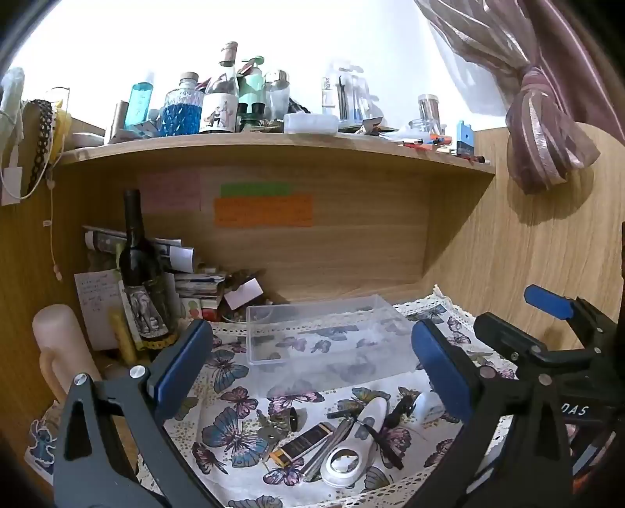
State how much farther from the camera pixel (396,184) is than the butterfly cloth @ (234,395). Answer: 25.5 cm
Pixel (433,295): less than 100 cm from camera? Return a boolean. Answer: true
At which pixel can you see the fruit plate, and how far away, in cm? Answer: fruit plate not found
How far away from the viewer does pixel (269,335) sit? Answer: 43.6 cm
